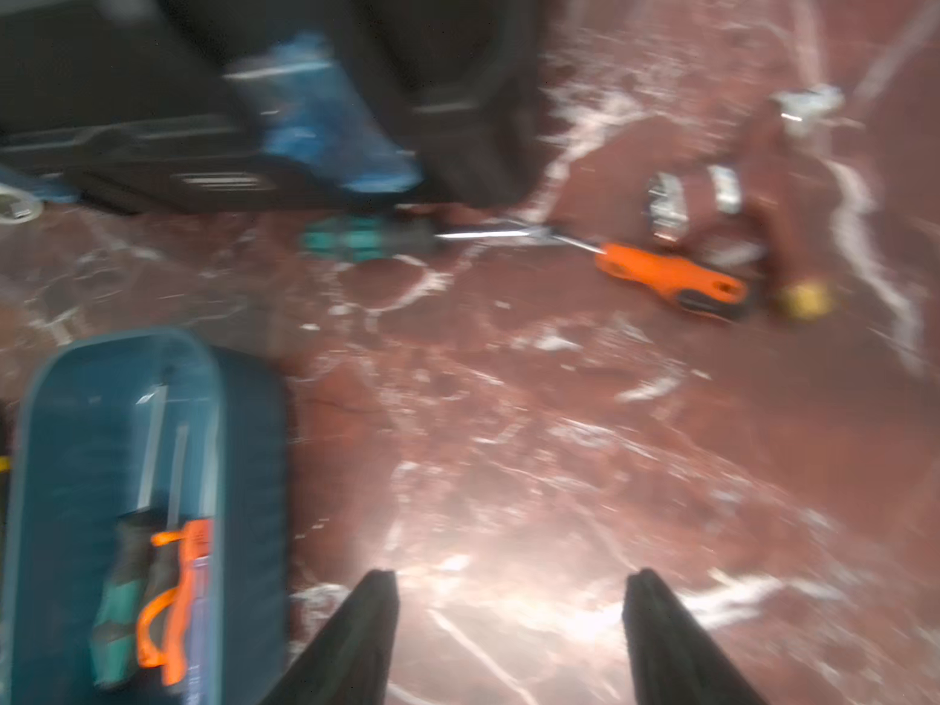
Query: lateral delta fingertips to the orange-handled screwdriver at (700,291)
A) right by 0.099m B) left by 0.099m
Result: A
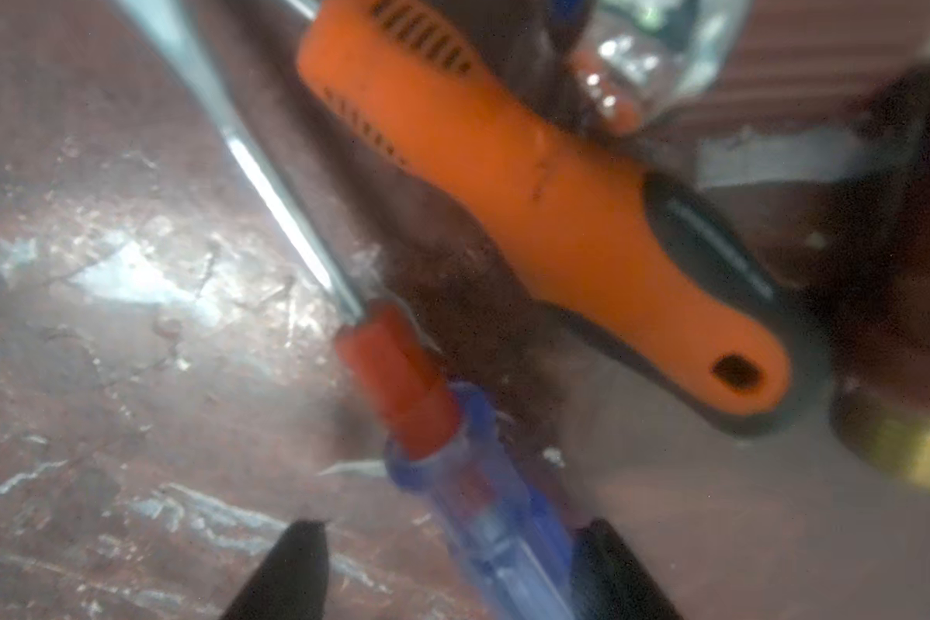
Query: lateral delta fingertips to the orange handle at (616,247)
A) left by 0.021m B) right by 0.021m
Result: B
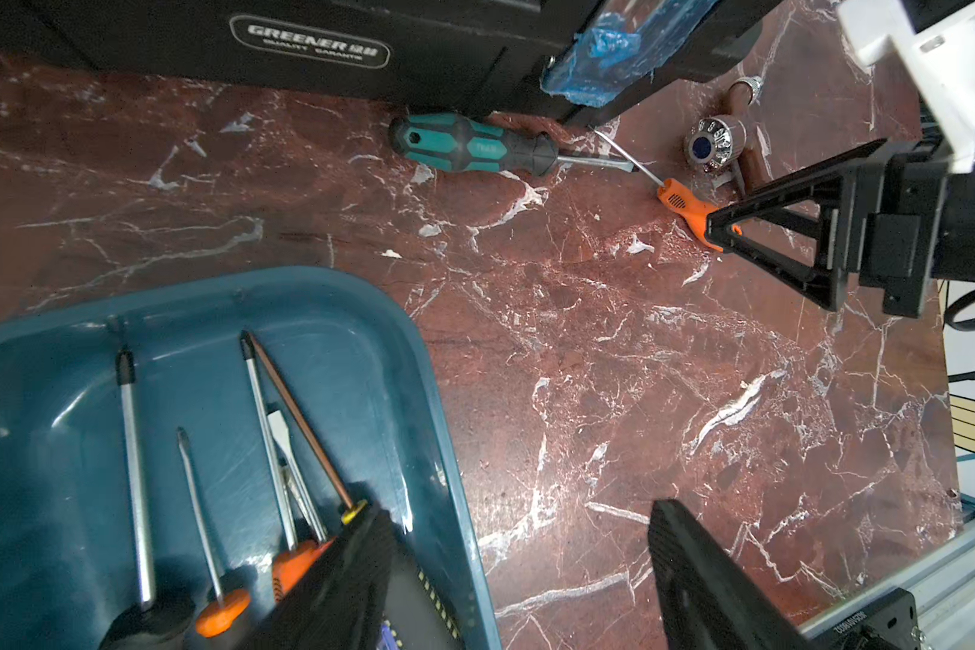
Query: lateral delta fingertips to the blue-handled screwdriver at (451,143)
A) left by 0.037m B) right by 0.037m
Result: A
